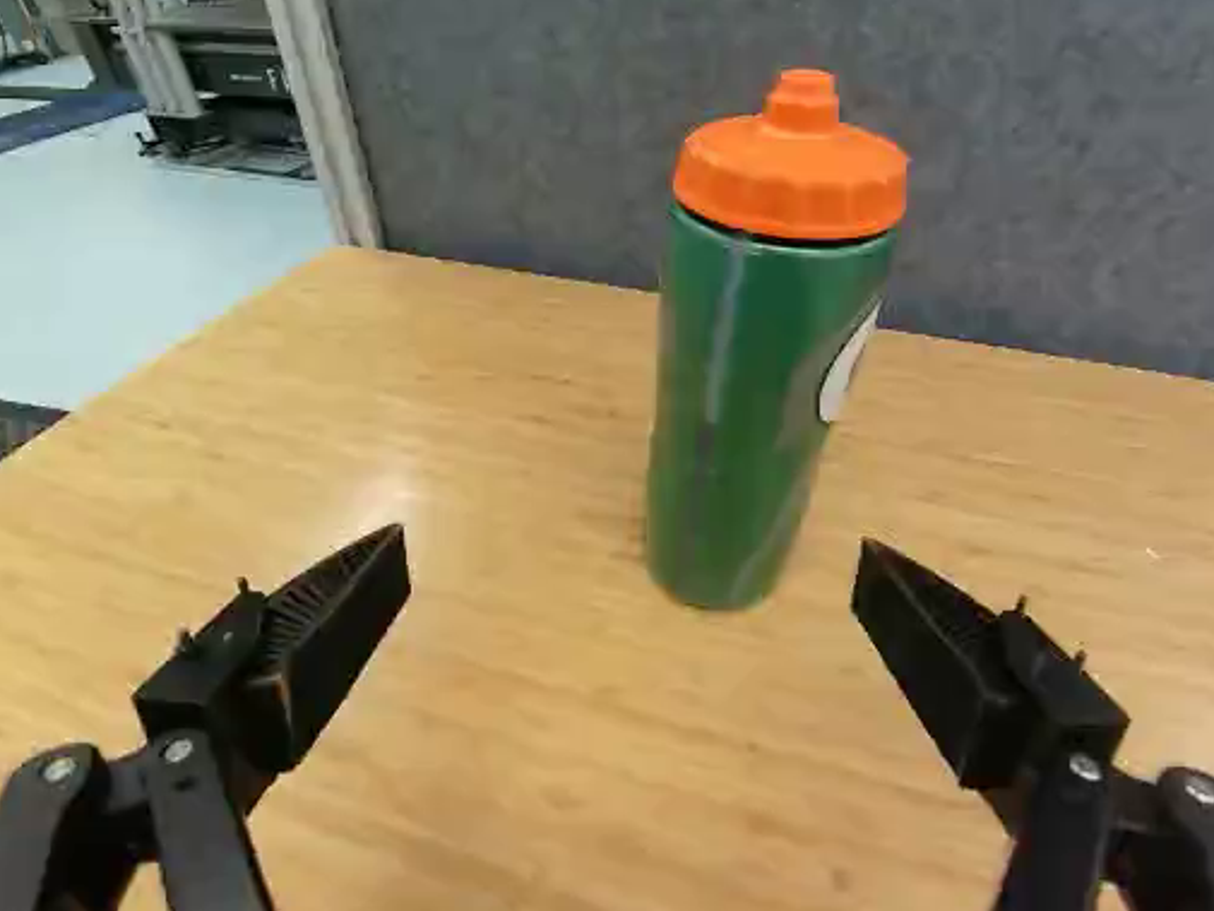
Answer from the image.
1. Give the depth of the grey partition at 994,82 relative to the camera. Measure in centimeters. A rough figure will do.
Maybe 38 centimeters.
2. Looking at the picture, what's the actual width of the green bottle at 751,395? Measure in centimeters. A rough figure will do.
About 7 centimeters, judging by the image.
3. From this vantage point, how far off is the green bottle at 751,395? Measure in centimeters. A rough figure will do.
Looks like 19 centimeters.
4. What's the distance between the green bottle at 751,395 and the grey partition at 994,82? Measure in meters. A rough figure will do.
Roughly 0.35 meters.
